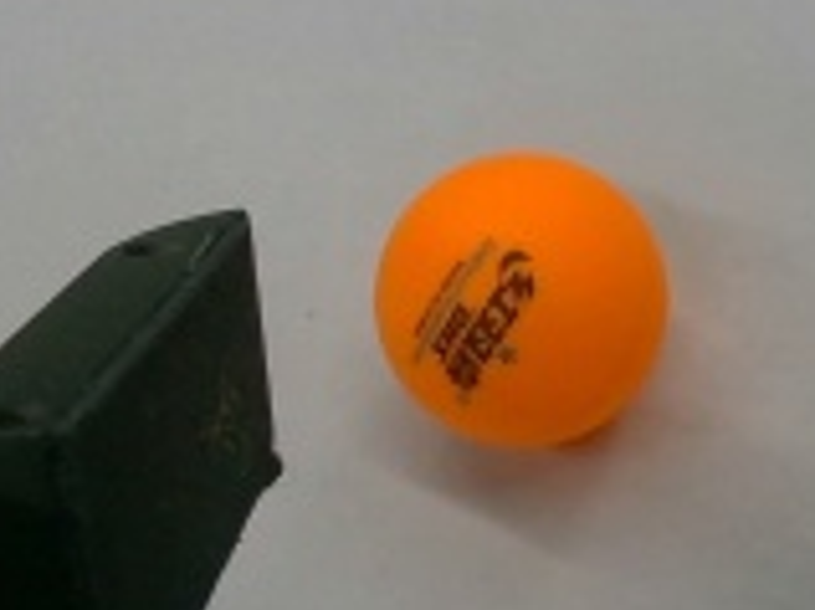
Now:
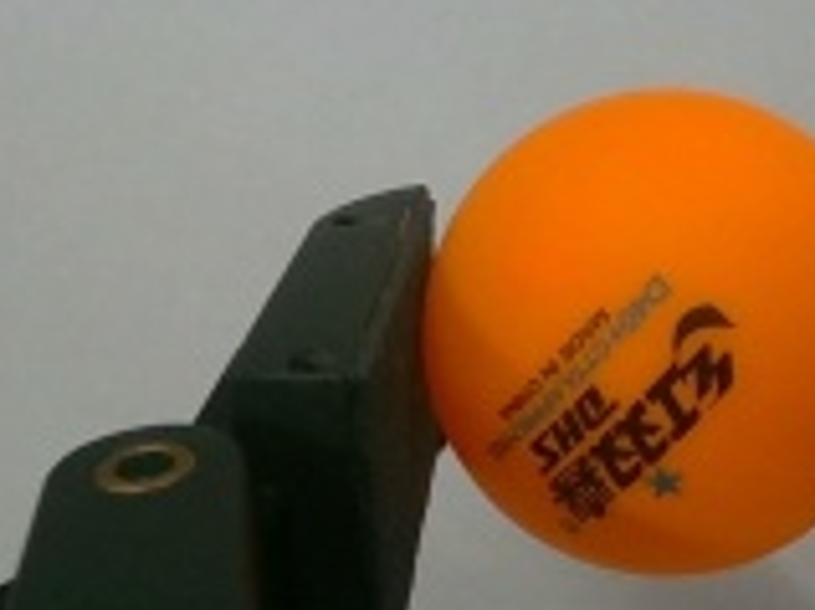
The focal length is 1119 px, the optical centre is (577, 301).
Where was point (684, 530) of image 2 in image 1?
moved
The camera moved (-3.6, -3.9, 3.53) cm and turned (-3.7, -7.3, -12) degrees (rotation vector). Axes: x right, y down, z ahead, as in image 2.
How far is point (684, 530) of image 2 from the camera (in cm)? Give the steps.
Match in image 1: it moved, so can't triangulate
Estimated depth ≈ 8.3 cm
